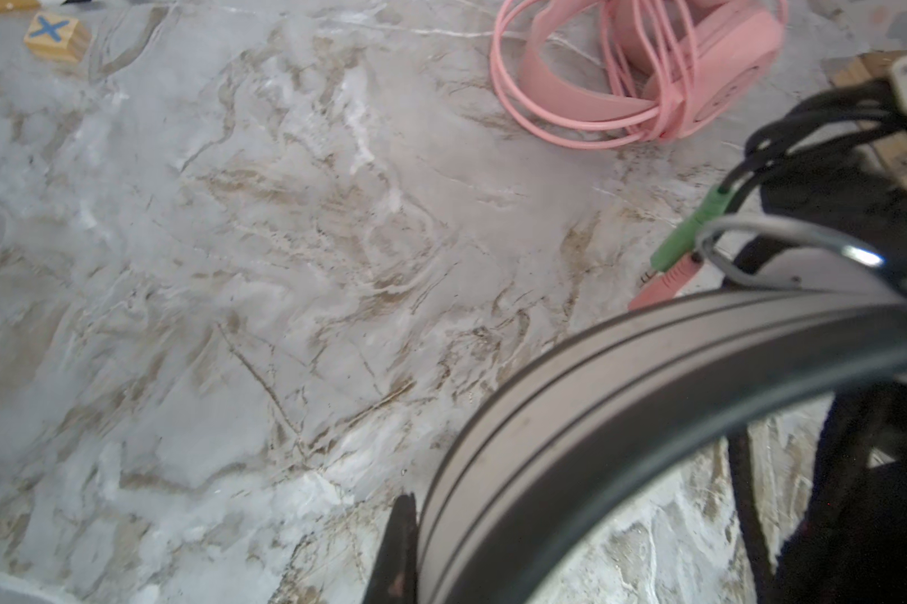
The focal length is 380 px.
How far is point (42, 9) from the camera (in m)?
0.332
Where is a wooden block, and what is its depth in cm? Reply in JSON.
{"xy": [58, 36], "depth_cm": 29.2}
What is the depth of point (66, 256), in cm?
25.8
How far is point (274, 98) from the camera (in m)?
0.319
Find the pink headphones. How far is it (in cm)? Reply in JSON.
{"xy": [702, 62], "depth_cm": 28.8}
